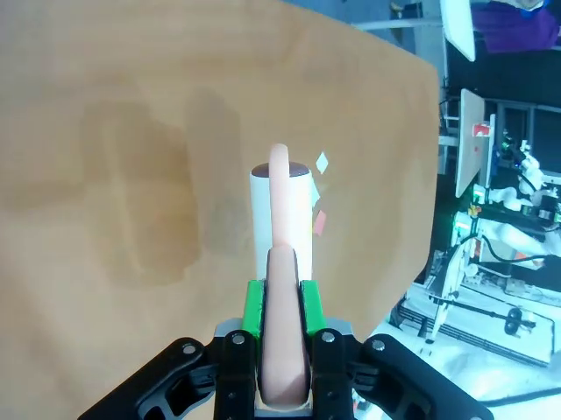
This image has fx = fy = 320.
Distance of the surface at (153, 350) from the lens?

10 in

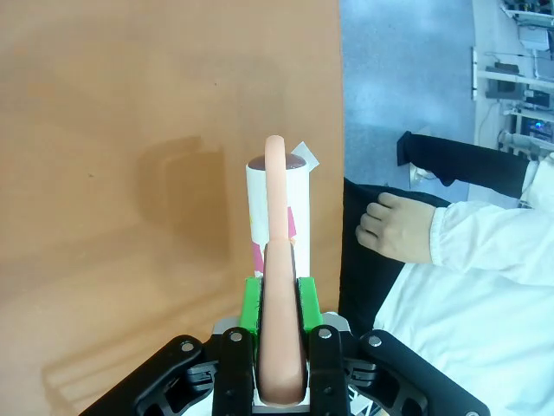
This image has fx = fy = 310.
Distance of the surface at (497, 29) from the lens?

99 in

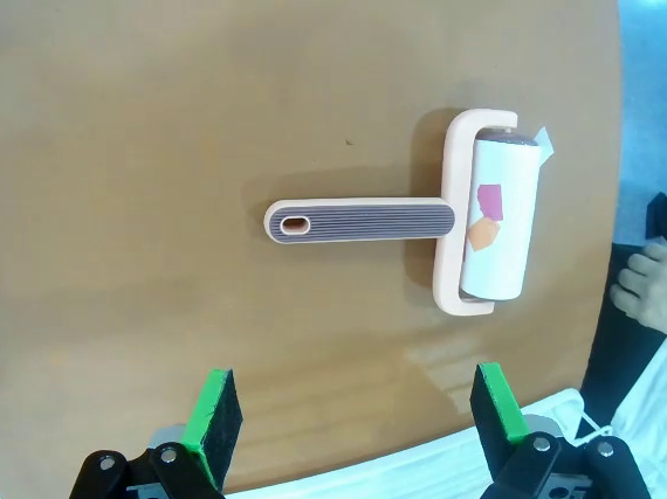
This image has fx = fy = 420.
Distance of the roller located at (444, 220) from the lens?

10 in

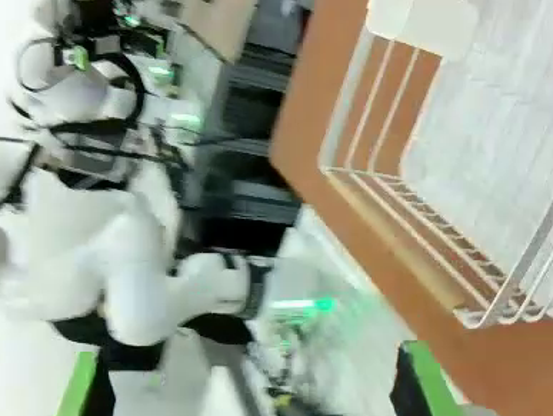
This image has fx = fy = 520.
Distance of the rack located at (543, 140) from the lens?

19 in

